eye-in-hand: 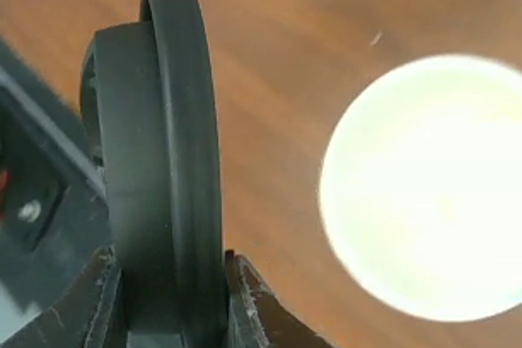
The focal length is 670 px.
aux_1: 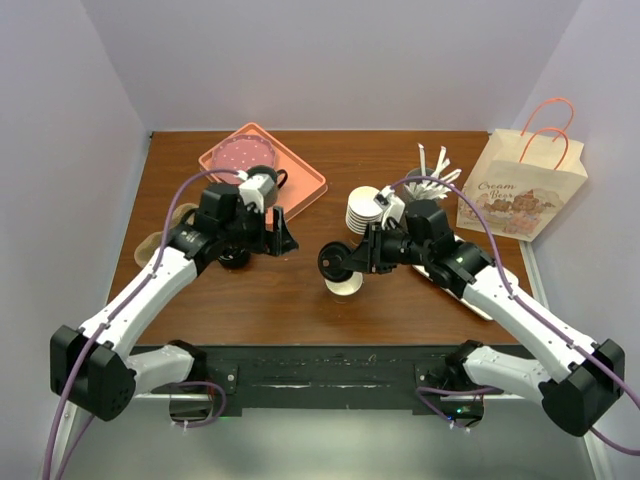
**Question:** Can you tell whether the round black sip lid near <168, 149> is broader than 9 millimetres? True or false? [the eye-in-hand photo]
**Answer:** true

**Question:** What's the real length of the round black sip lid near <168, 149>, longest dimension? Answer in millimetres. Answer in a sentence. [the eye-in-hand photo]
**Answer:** It measures roughly 61 millimetres.

